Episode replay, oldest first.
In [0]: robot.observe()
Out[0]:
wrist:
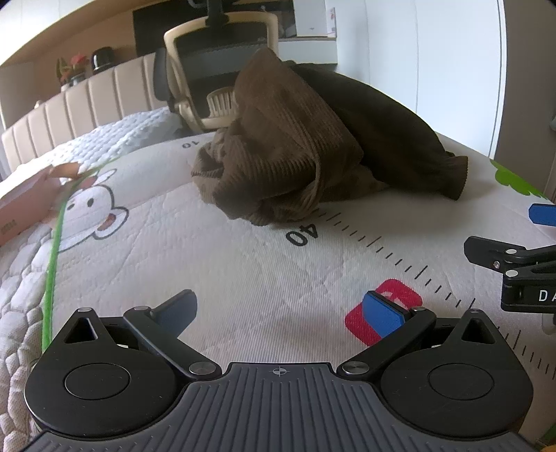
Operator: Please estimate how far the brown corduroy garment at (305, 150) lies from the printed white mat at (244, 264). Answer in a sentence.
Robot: The Euclidean distance from the brown corduroy garment at (305, 150) to the printed white mat at (244, 264) measures 9.8 centimetres.
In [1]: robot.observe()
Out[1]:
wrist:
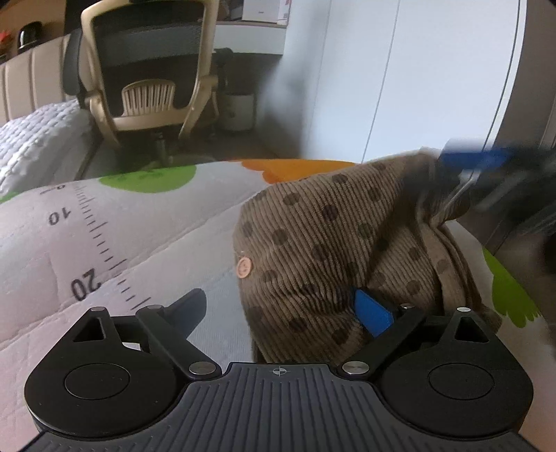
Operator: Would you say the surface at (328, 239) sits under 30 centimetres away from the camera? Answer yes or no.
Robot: Yes.
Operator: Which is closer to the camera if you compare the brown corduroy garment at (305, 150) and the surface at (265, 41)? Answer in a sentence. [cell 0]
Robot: When the brown corduroy garment at (305, 150) and the surface at (265, 41) are compared by distance to the camera, the closer is the brown corduroy garment at (305, 150).
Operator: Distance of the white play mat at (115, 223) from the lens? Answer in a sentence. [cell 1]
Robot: The picture puts the white play mat at (115, 223) at a depth of 22.7 centimetres.
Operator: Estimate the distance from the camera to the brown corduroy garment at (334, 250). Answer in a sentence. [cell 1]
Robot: Looking through the camera, the brown corduroy garment at (334, 250) is about 14.0 centimetres away.
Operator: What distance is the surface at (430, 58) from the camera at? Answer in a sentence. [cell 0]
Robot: The estimated depth of the surface at (430, 58) from the camera is 63.5 centimetres.
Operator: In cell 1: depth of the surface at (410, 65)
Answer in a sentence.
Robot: The camera is separated from the surface at (410, 65) by 54.0 centimetres.
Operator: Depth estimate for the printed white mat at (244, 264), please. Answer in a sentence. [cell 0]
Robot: The printed white mat at (244, 264) sits 19.5 centimetres from the camera.
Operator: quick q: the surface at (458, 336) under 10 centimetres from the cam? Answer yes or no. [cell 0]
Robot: Yes.
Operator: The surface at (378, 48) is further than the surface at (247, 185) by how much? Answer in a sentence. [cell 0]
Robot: From the viewpoint, the surface at (378, 48) is farther than the surface at (247, 185) by approximately 73.0 centimetres.
